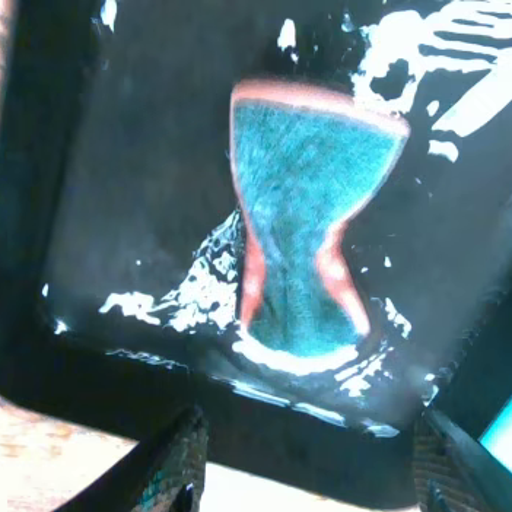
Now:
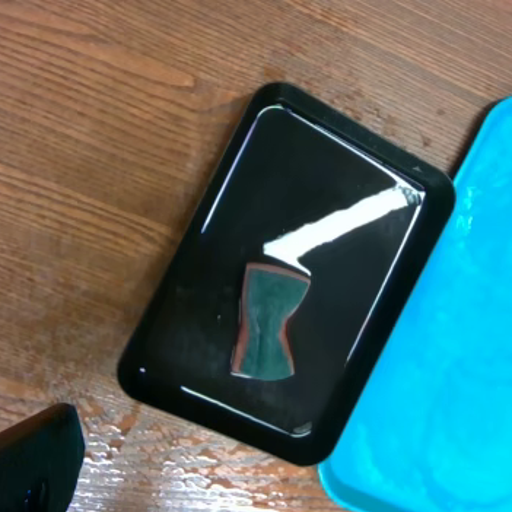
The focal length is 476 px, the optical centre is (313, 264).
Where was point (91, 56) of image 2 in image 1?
out of view
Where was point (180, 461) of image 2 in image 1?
hidden
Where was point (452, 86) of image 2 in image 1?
out of view
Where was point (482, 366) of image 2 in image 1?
out of view
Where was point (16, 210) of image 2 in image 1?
out of view
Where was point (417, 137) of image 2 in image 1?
out of view
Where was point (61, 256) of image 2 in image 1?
out of view
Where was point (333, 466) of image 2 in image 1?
hidden
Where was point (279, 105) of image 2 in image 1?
out of view
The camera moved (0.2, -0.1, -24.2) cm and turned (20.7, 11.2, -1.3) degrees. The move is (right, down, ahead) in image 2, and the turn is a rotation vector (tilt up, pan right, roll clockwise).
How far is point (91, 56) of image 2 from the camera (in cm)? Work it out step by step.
Same point in image 1: out of view, so can't triangulate
Depth by eye ≈ 37.2 cm
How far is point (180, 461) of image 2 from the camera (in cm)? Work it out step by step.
Same point in image 1: hidden, so can't triangulate
Depth by eye ≈ 41.0 cm
